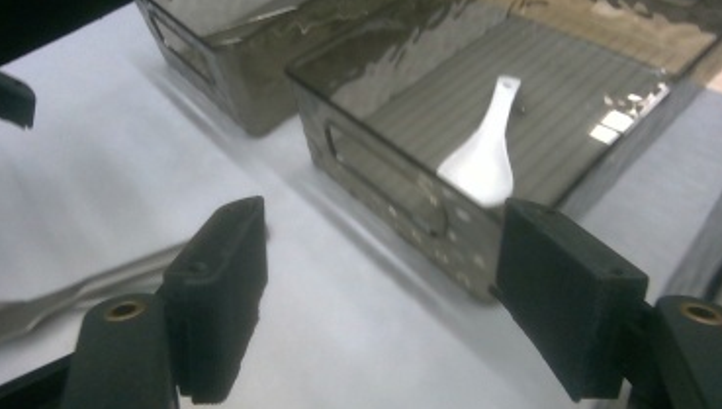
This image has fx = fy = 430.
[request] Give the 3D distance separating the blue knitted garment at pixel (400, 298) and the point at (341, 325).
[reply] I can't spot any blue knitted garment.
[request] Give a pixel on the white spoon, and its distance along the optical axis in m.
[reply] (482, 159), 0.256 metres
